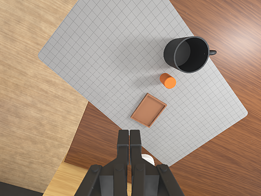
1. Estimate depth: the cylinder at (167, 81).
The camera is 0.363 m from the cylinder at (167, 81).
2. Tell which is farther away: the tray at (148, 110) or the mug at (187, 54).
Looks like the tray.
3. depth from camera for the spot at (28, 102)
I'd say 1.176 m.
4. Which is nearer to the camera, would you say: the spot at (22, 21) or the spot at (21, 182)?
the spot at (22, 21)
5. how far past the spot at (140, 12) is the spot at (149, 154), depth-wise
About 0.185 m.
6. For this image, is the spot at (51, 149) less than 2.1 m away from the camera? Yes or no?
yes
